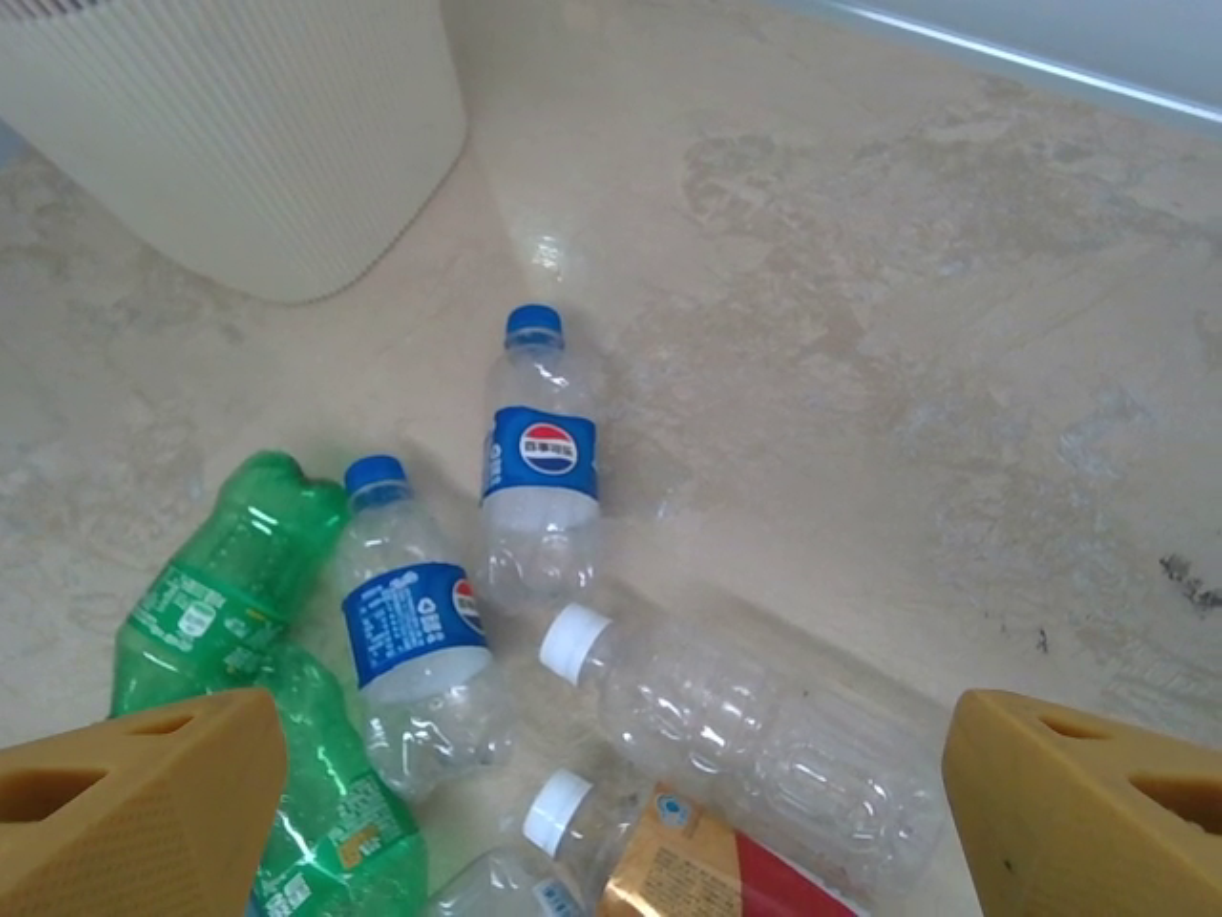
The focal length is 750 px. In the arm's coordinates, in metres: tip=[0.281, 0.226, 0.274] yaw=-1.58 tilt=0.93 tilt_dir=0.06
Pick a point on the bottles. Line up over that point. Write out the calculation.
Bottles: pixel (541, 459)
Going straight down, the gripper lands at: (669, 795)
Error right in the image ≈ -0.053 m
Error up in the image ≈ 0.138 m
Image right, in the arm's axes = (cos(yaw), sin(yaw)) = (cos(-1.58), sin(-1.58)) = (-0.009, -1.000)
Image up, in the arm's axes = (-sin(yaw), cos(yaw)) = (1.000, -0.009)
Move = error right · image right + error up · image up = -0.053 · (-0.009, -1.000) + 0.138 · (1.000, -0.009) = (0.138, 0.052) m
New position = tip + move = (0.281, 0.226) + (0.138, 0.052) = (0.419, 0.278) m
Distance to move = √(0.138² + 0.052²) = 0.147 m
Lined up before moving (within 0.02 m)? 0.147 ≥ 0.02, so no
